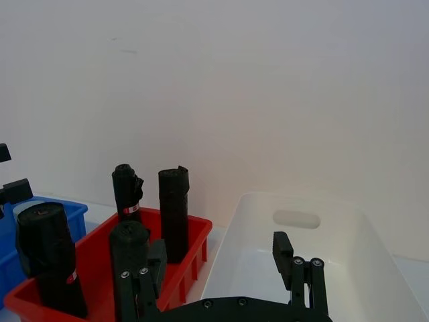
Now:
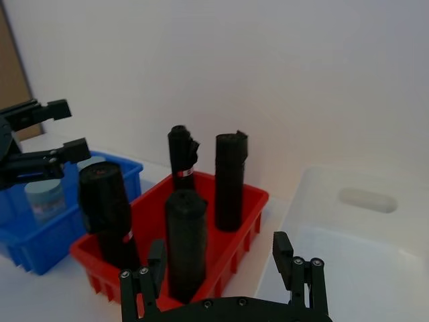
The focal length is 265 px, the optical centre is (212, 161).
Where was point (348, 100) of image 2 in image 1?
[271, 135]
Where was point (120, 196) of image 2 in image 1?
[64, 235]
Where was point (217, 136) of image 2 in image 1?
[159, 172]
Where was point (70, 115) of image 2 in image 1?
[9, 158]
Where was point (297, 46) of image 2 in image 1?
[226, 91]
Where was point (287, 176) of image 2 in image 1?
[229, 205]
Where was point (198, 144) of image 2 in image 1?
[142, 181]
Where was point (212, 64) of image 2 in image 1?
[153, 107]
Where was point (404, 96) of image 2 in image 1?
[312, 130]
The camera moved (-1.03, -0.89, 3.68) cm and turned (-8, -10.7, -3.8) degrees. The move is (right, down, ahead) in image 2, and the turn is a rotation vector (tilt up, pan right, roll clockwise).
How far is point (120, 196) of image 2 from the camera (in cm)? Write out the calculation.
Match in image 1: (64, 235)
Lens distortion: small
Corrected for the turn = (64, 235) rotated by (8, 10.7, 3.8) degrees = (123, 185)
Disparity in y = 185 − 196 = -11 px
Pixels from centre = 185 − 161 = 24 px
Depth = (focal length × move down − pixels from centre × move ahead) / disparity = (265 × (-0.89) − 24 × 3.68) / (-11) = (-235.85 − 88.32) / (-11) = -324.17 / (-11) = 29.5 cm
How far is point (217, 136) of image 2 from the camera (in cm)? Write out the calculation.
Match in image 1: (159, 172)
Lens distortion: small
Corrected for the turn = (159, 172) rotated by (8, 10.7, 3.8) degrees = (210, 133)
Disparity in x = 210 − 217 = -7 px, too small to triangulate
Depth by eye ≈ 38.6 cm
